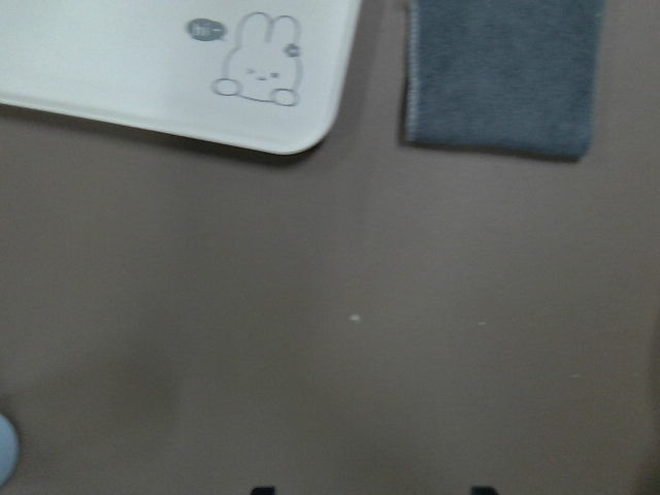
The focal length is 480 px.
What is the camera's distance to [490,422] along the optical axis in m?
0.314

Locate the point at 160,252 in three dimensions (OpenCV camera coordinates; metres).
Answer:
(-0.118, 0.004, 0.330)

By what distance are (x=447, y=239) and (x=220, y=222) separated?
0.511 ft

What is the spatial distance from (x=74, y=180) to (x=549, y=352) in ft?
1.133

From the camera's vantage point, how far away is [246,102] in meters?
0.332

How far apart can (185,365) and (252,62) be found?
21.5 cm

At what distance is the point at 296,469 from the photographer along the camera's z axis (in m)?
0.317

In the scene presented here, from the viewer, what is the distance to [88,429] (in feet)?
1.063

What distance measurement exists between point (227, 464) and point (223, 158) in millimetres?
208

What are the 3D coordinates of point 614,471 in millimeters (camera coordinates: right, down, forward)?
(184, 147, 308)

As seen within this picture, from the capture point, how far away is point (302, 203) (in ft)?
1.075

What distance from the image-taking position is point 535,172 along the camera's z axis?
323 mm

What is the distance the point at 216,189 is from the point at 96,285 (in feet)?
0.348

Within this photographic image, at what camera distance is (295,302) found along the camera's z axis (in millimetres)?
324

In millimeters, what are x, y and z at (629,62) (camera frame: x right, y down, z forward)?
(204, -126, 325)

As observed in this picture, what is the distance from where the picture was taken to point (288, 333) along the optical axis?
323 millimetres

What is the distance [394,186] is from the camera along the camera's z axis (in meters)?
0.326

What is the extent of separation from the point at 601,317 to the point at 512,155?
12.3 cm
